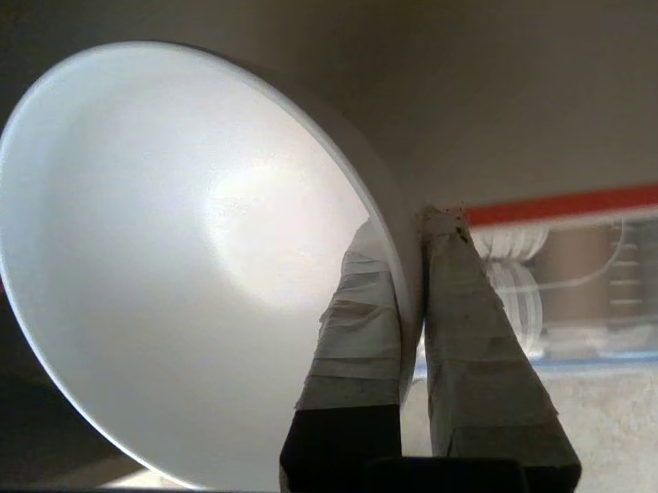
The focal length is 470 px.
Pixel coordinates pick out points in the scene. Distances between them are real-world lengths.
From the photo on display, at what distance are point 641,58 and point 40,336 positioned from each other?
0.726ft

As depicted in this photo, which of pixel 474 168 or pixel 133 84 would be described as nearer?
pixel 133 84

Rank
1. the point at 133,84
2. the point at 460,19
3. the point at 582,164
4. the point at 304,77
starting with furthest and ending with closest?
the point at 304,77 > the point at 460,19 > the point at 582,164 > the point at 133,84

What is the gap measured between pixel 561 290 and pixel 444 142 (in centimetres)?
21.7

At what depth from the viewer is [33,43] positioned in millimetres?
313

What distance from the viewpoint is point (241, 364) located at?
0.161 metres

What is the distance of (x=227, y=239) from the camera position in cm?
16.7

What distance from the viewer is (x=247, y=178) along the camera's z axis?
0.157m

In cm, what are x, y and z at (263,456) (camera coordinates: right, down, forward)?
(-1.9, 6.2, 13.8)

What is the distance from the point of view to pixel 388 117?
20.2 cm

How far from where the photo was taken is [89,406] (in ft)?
0.464

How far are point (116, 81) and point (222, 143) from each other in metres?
0.036

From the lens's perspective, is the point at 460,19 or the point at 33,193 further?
the point at 460,19

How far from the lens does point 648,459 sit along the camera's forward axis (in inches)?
20.86

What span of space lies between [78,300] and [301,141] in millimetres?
84

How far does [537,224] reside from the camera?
0.173 meters

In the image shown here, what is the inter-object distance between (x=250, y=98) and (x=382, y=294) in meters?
0.073

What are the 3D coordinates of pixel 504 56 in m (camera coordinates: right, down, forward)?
(0.071, -0.077, 0.183)

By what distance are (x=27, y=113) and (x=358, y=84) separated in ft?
0.442

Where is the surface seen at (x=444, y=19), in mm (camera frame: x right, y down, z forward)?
(50, -97, 196)

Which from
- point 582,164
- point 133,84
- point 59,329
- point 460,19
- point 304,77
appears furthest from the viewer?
point 304,77

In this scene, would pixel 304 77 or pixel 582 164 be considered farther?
pixel 304 77

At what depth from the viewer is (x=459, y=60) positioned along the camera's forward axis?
19.1 centimetres
